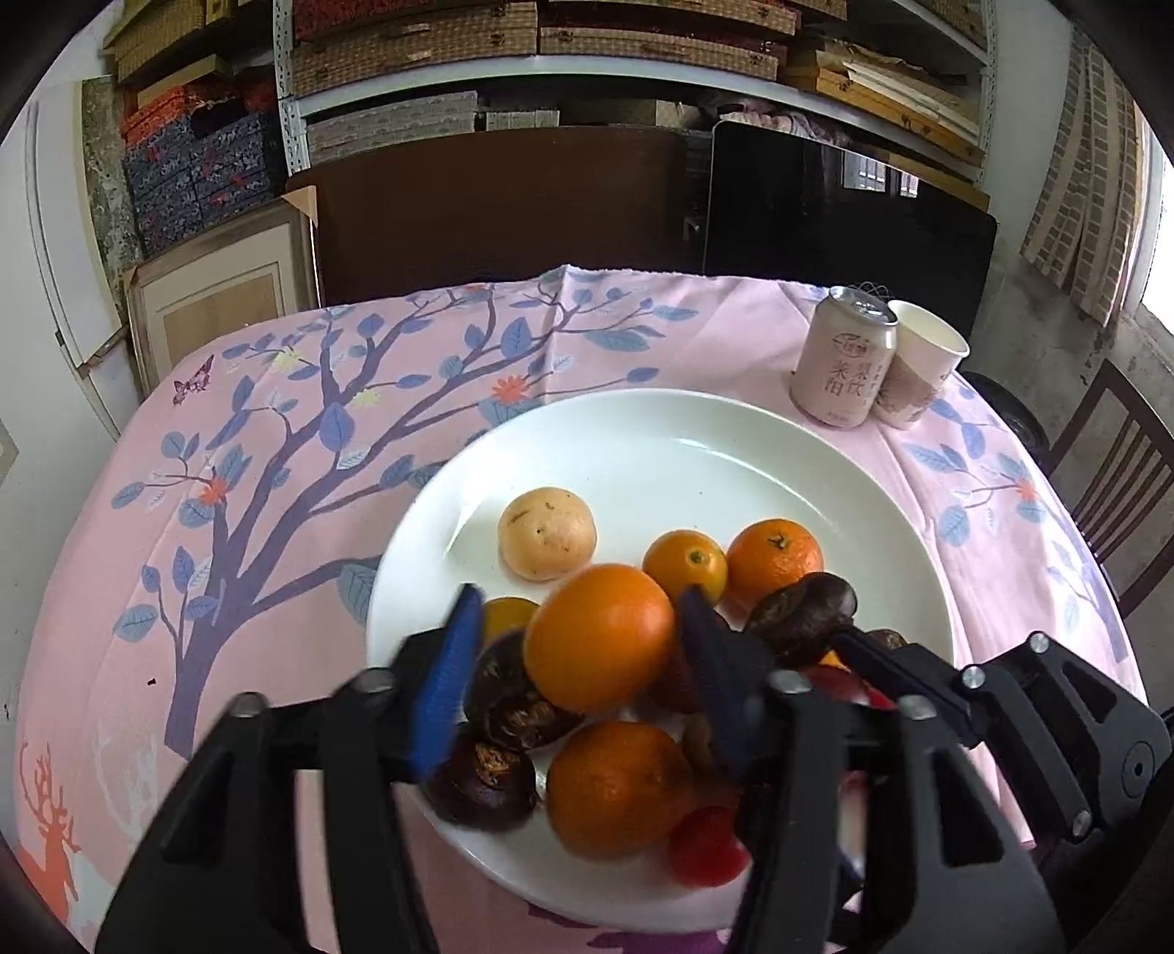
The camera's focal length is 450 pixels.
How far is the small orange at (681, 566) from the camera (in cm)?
18.2
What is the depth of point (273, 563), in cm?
20.6
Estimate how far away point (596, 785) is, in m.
0.109
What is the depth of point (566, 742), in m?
0.125
